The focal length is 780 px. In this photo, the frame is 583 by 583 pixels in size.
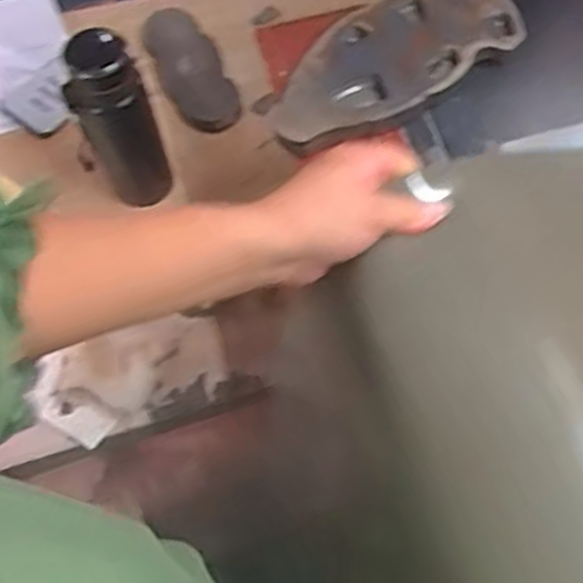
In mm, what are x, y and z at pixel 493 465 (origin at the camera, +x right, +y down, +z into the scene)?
(129, 111, 497)

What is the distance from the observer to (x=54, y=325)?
444 mm

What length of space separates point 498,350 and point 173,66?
701mm

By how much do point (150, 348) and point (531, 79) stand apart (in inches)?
18.31

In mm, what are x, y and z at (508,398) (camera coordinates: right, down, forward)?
(137, 68, 489)

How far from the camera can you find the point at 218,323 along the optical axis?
906 mm

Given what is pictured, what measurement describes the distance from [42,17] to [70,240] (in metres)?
0.837

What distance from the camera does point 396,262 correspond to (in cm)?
47.1

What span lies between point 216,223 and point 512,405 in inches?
8.56

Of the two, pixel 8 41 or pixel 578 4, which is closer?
pixel 578 4

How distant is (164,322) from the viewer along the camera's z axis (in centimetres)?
82.8

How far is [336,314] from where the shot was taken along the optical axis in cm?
49.2

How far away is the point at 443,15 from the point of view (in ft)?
2.134

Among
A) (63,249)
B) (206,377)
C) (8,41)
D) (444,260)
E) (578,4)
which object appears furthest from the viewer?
(8,41)

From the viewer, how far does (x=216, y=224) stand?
0.443 m

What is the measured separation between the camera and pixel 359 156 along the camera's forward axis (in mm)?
471

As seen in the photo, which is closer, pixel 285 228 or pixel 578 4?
pixel 285 228

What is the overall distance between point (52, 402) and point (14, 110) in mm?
411

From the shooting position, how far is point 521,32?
2.147 ft

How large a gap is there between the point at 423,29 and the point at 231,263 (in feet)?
1.081

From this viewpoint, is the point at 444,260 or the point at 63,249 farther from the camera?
the point at 444,260

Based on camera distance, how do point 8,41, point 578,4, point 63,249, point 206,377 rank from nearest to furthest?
point 63,249 < point 578,4 < point 206,377 < point 8,41

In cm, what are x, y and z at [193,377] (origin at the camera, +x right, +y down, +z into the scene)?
(-10.2, 8.9, 84.7)
